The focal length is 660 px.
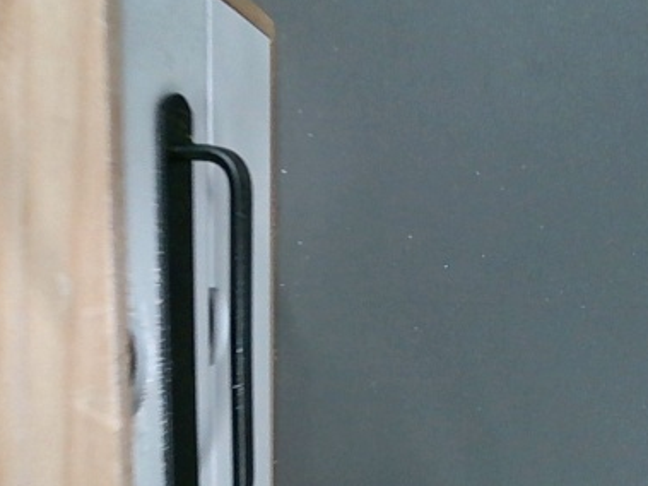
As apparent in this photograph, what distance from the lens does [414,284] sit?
0.424 m

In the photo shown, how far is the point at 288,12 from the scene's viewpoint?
429mm

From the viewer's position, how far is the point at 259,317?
1.327 ft

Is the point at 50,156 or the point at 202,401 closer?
the point at 50,156

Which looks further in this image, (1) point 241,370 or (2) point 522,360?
(2) point 522,360

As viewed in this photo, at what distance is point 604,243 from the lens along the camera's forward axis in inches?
15.72

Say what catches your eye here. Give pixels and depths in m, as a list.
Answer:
- black handle (241, 329): 0.277 m

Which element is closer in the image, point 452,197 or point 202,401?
point 202,401

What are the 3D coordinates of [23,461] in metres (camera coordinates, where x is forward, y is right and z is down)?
(0.245, -0.117, 0.084)

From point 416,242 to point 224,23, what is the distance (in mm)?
174

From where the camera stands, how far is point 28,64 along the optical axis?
0.233 metres

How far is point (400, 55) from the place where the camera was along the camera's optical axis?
417 mm

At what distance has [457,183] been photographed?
41.4 centimetres

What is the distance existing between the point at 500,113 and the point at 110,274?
266mm

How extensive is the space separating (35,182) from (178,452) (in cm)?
13.0

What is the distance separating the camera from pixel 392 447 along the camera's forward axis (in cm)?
43.4

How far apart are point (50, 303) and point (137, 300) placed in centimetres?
3.2

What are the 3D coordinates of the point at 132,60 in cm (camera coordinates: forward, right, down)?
(24.7, -7.1, -6.6)
